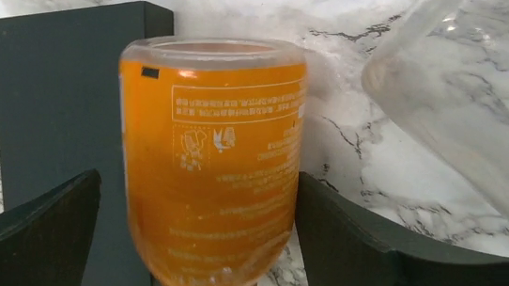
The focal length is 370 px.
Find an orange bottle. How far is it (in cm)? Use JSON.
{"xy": [213, 107], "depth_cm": 9.6}
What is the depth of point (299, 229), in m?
0.14
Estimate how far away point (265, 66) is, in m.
0.10
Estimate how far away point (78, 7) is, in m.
0.20
